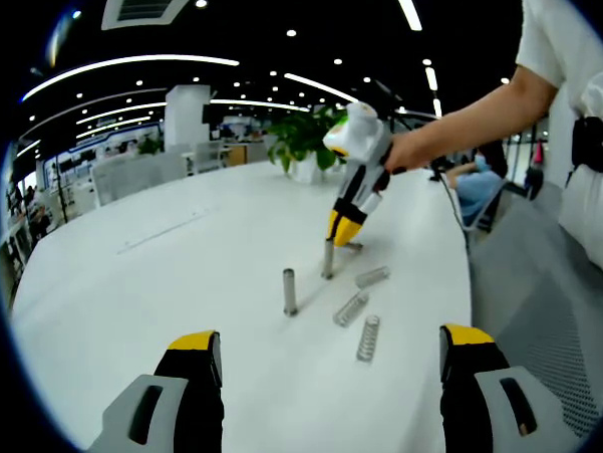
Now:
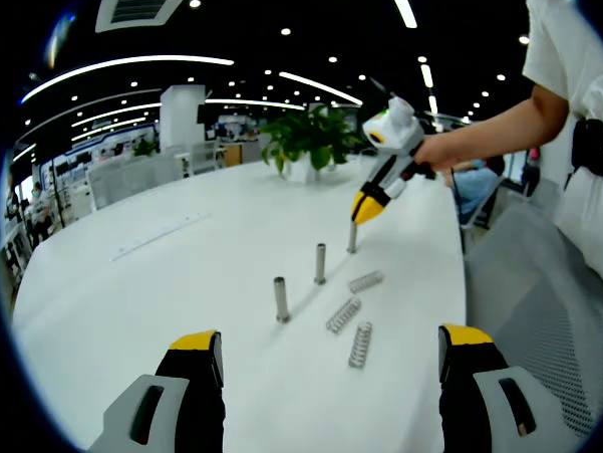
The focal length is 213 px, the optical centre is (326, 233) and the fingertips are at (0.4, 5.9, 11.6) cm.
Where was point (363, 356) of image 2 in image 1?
[371, 349]
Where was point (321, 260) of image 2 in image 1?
[329, 255]
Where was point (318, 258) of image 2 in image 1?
[326, 253]
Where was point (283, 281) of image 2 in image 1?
[292, 273]
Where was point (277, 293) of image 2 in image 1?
[286, 285]
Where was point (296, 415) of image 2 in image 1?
[302, 409]
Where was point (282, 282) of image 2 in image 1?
[291, 274]
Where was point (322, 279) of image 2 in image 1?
[329, 274]
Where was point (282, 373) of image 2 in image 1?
[289, 366]
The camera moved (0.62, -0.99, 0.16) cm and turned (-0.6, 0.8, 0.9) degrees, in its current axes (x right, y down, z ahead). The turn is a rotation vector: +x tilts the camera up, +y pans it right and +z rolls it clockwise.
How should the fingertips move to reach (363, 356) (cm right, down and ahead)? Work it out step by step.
Match in image 1: (371, 349)
Lens distortion: too large to triangulate
Depth by eye ≈ 18.5 cm
Right of the camera ≈ 3.6 cm
Down from the camera ≈ 12.2 cm
Offset = (right, down, depth) - fingertips = (3.6, 12.2, 18.5) - (0.4, 5.9, 11.6) = (3.2, 6.3, 6.9) cm
Between the fingers? no
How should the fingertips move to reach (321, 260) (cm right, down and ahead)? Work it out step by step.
Match in image 1: (329, 255)
Lens distortion: small
Corrected for the turn = (329, 255) rotated by (0.6, -0.8, -0.9) degrees = (326, 253)
Shift in y = 253 - 260 = -7 px, too small to triangulate
Depth by eye ≈ 27.1 cm
Right of the camera = (x - centre x) × depth / focal length = (321 - 326) × 27.1 / 213 = -0.6 cm
Down from the camera = (y - centre y) × depth / focal length = (260 - 233) × 27.1 / 213 = 3.4 cm
Offset = (right, down, depth) - fingertips = (-0.6, 3.4, 27.1) - (0.4, 5.9, 11.6) = (-1.0, -2.5, 15.5) cm
Between the fingers? no
